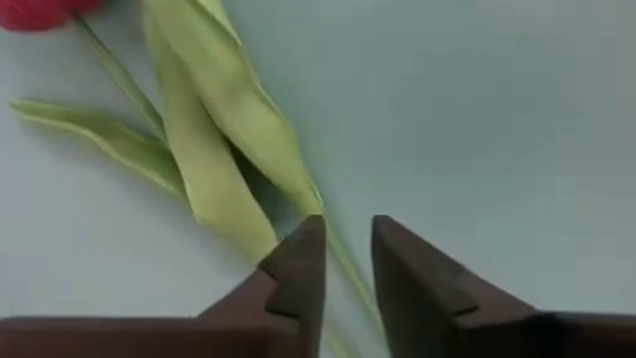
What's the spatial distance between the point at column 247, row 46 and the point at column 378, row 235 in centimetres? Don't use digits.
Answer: Seven centimetres
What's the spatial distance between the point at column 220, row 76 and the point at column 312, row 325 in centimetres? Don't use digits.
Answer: Seven centimetres
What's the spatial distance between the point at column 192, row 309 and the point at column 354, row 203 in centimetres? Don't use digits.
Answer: Seven centimetres
